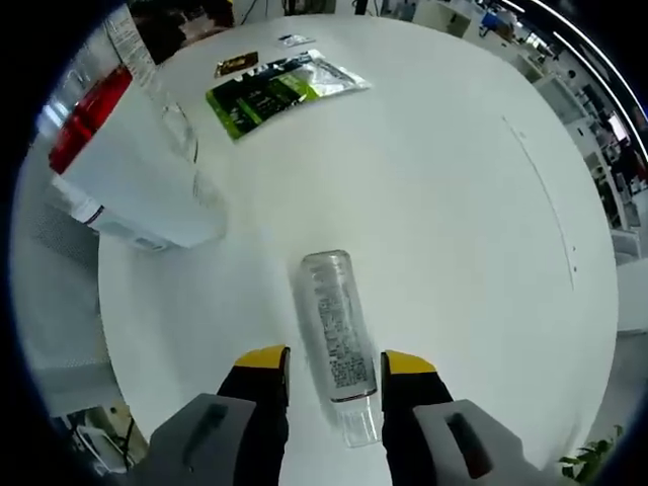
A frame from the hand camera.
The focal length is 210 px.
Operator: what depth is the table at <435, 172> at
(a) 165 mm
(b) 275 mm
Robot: a
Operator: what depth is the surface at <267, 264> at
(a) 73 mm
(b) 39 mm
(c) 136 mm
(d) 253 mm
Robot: c
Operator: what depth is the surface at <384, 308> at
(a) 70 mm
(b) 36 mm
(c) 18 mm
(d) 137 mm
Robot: d
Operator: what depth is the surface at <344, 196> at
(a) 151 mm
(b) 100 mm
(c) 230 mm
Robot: a
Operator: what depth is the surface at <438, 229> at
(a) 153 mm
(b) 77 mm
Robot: a
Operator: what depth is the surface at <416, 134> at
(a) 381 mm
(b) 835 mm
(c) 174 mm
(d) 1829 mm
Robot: c
